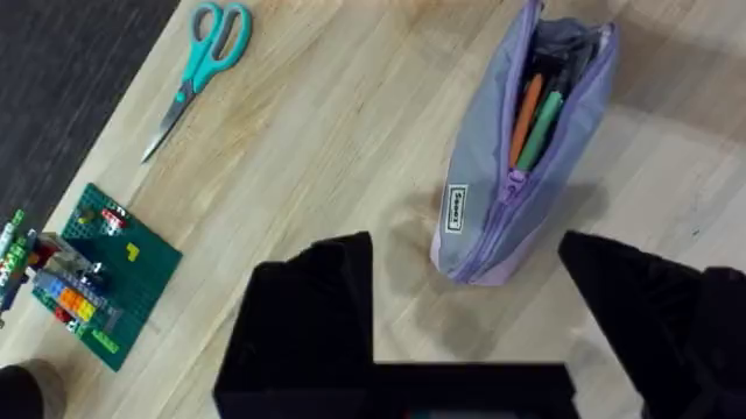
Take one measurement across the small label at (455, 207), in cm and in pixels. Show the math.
True span ≈ 3.8 cm
Edges: (454, 233), (457, 185)
Apparent span = √((457 − 454)² + (233 − 185)²) = 48 px
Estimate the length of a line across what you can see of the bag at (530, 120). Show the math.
True span ≈ 21.3 cm
Edges: (454, 279), (578, 22)
Apparent span = √((578 − 454)² + (279 − 22)²) = 285 px
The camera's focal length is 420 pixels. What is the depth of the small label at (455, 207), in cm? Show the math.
Depth = focal length × true span / apparent span = 420 × 3.8 / 48 = 33.2 cm
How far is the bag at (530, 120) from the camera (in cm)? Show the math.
Depth = focal length × true span / apparent span = 420 × 21.3 / 285 = 31.4 cm
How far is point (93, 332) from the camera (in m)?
0.492
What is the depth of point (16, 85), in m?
1.720
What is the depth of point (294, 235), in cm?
43.8
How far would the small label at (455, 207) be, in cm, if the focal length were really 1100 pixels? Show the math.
Depth = focal length × true span / apparent span = 1100 × 3.8 / 48 = 87.1 cm
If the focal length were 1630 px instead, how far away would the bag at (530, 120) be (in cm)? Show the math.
Depth = focal length × true span / apparent span = 1630 × 21.3 / 285 = 121.8 cm
